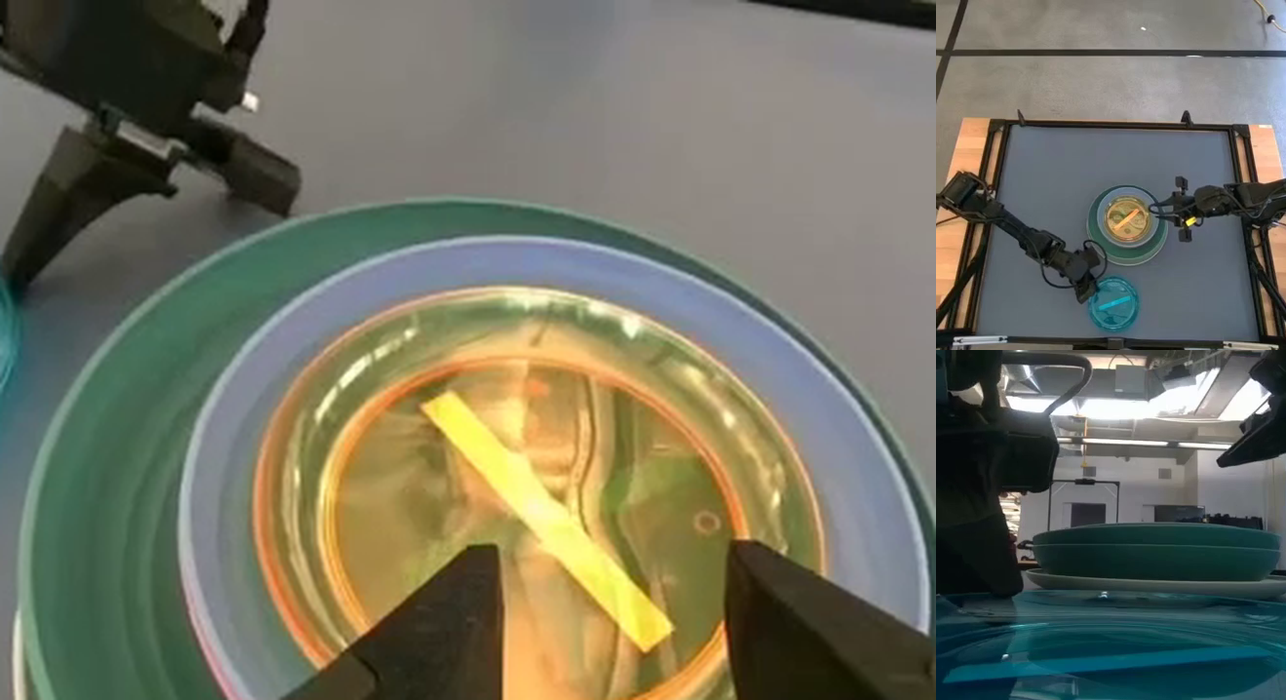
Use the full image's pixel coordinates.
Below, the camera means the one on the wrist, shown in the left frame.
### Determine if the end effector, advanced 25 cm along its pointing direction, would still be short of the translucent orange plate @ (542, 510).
no

